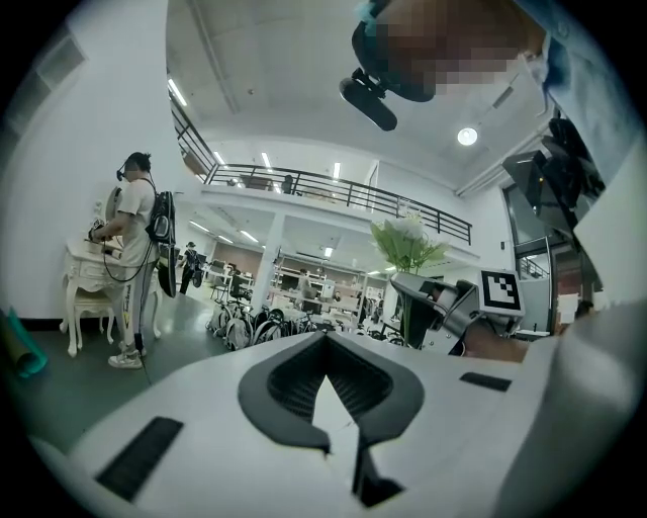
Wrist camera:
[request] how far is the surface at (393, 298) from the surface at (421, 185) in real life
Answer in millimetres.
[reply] It's about 4433 millimetres.
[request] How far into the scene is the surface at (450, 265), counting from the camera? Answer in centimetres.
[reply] It's about 382.4 centimetres away.
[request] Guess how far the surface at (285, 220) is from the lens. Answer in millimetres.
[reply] Its depth is about 3439 millimetres.
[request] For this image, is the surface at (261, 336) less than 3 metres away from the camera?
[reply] Yes
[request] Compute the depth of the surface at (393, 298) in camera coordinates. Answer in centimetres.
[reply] Somewhere near 600.5 centimetres.
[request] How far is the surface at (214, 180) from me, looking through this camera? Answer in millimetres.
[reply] 3445 millimetres, roughly.
